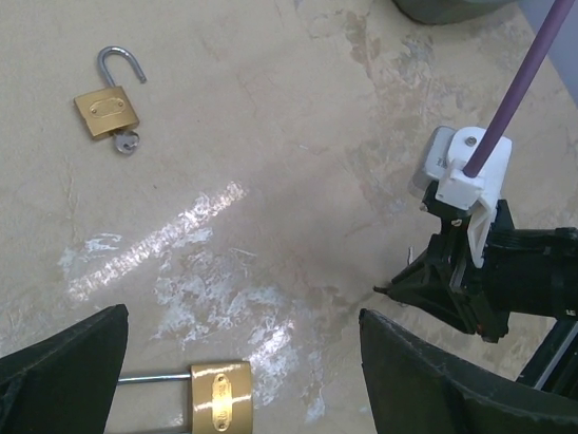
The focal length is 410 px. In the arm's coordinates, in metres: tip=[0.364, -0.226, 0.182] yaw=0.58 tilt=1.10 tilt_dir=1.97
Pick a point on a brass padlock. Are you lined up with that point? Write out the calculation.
Brass padlock: at (106, 110)
Going straight down, the gripper lands at: (170, 328)
Gap right in the picture ≈ -0.058 m
Gap up in the picture ≈ 0.155 m
Picture right, in the arm's axes = (cos(yaw), sin(yaw)) = (cos(0.58), sin(0.58)) = (0.836, 0.548)
Picture up, in the arm's axes = (-sin(yaw), cos(yaw)) = (-0.548, 0.836)
Move = gap right × picture right + gap up × picture up = -0.058 × (0.836, 0.548) + 0.155 × (-0.548, 0.836) = (-0.133, 0.098) m
New position = tip + move = (0.364, -0.226) + (-0.133, 0.098) = (0.231, -0.128) m
Length of the move = √((-0.133)² + 0.098²) = 0.165 m
Lined up (within 0.02 m)? 0.165 ≥ 0.02, so no
